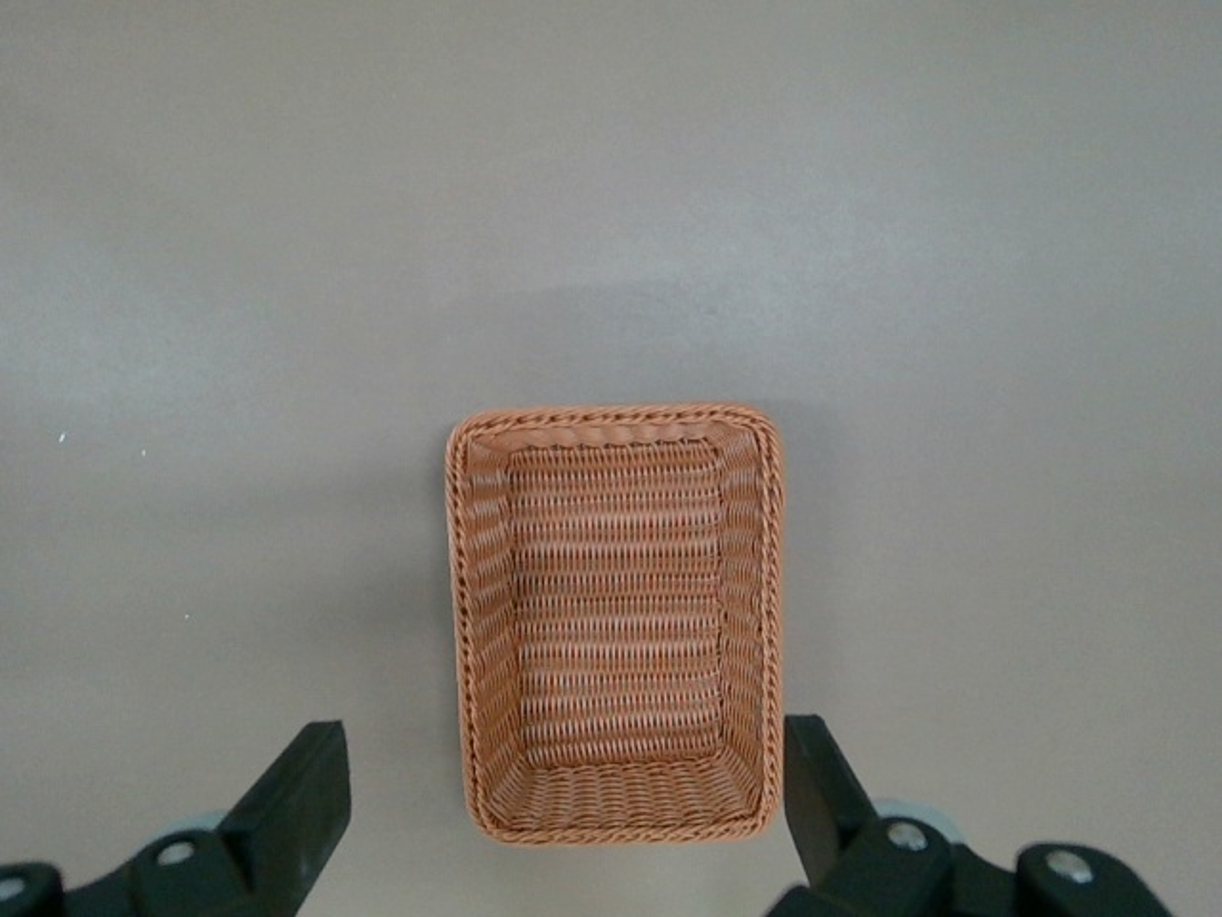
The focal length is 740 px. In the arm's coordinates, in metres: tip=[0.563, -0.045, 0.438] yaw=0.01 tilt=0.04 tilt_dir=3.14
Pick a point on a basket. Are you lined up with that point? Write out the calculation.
Basket: at (617, 530)
Where the gripper would land: (619, 473)
Error right in the picture ≈ -0.001 m
Error up in the picture ≈ -0.047 m
Picture right, in the arm's axes = (cos(yaw), sin(yaw)) = (cos(0.01), sin(0.01)) = (1.000, 0.010)
Picture up, in the arm's axes = (-sin(yaw), cos(yaw)) = (-0.010, 1.000)
Move = error right * picture right + error up * picture up = -0.001 * (1.000, 0.010) + (-0.047) * (-0.010, 1.000) = (-0.001, -0.047) m
Target = tip + move = (0.563, -0.045) + (-0.001, -0.047) = (0.562, -0.092) m
Length of the move = sqrt((-0.001)^2 + (-0.047)^2) = 0.047 m
Lined up (within 0.02 m)? 0.047 >= 0.02, so no
